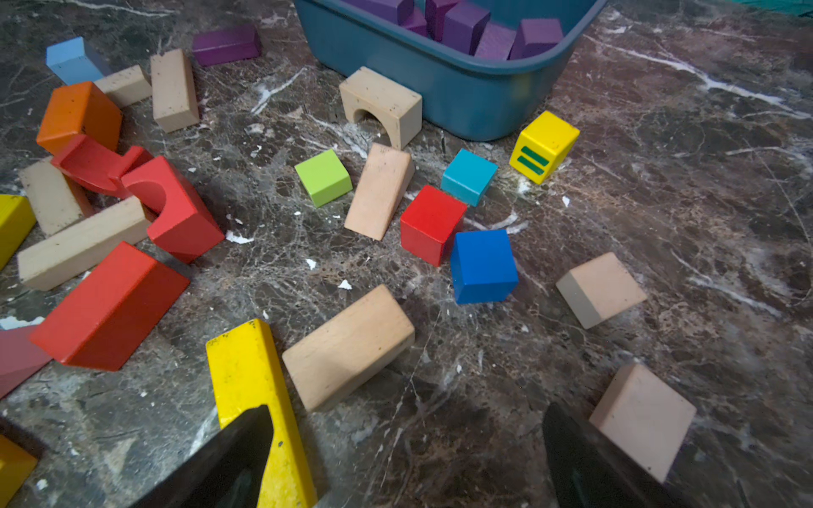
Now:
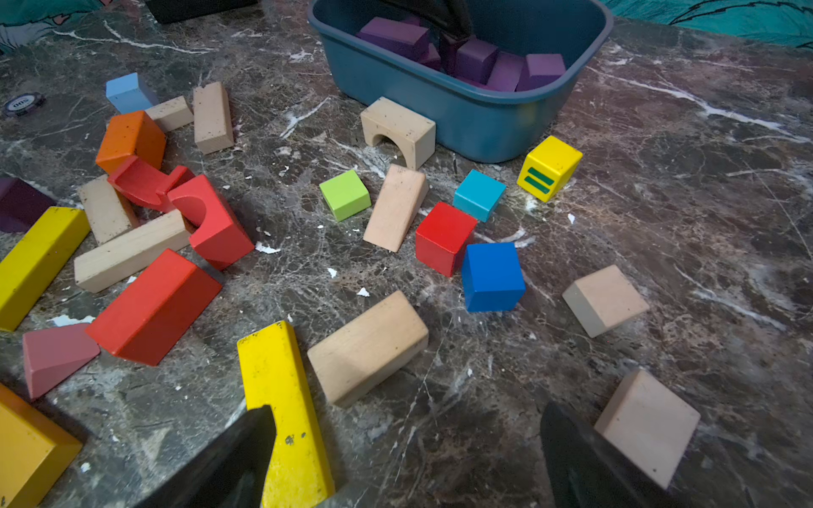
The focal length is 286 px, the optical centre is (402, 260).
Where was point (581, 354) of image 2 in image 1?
[574, 346]
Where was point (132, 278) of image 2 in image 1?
[87, 274]
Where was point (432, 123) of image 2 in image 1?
[418, 97]
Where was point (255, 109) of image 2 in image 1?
[223, 81]
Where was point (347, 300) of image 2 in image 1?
[328, 294]
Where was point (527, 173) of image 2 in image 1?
[520, 152]
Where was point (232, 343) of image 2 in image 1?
[202, 344]
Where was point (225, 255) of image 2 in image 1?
[190, 246]
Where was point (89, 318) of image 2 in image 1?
[40, 319]
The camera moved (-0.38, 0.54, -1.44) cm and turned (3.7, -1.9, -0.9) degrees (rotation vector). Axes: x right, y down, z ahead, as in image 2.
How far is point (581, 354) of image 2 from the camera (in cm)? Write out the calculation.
In image 1: (574, 346)
Lens distortion: small
Corrected for the turn = (574, 346) rotated by (-3.7, 1.9, 0.9) degrees = (590, 372)
Disparity in y = 372 − 354 = 18 px
Pixels from centre = 372 − 260 = 112 px
Depth = (focal length × move down − pixels from centre × move ahead) / disparity = (286 × 0.54 − 112 × (-1.44)) / 18 = (154.44 − (-161.28)) / 18 = 315.72 / 18 = 17.5 cm
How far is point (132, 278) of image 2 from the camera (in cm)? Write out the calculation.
In image 1: (87, 274)
Lens distortion: small
Corrected for the turn = (87, 274) rotated by (-3.7, 1.9, 0.9) degrees = (106, 287)
Disparity in x = 106 − 132 = -26 px
Pixels from centre = 106 − 402 = -296 px
Depth = (focal length × move right − pixels from centre × move ahead) / disparity = (286 × (-0.38) − (-296) × (-1.44)) / (-26) = (-108.68 − 426.24) / (-26) = -534.92 / (-26) = 20.6 cm
